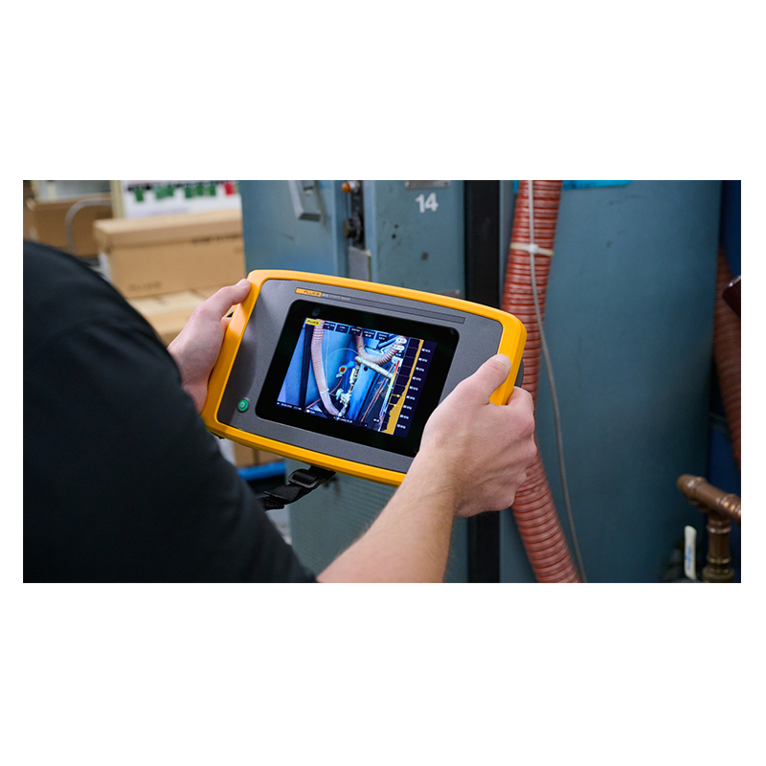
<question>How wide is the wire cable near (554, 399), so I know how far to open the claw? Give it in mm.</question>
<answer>roughly 7 millimeters</answer>
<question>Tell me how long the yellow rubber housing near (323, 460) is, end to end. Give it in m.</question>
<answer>roughly 0.31 meters</answer>
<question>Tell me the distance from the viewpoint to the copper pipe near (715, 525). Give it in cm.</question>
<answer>roughly 153 centimeters</answer>
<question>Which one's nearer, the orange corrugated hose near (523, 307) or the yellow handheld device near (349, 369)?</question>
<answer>the yellow handheld device</answer>
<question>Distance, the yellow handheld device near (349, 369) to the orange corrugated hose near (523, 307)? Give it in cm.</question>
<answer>roughly 38 centimeters</answer>
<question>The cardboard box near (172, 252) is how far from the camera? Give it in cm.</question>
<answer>roughly 229 centimeters</answer>
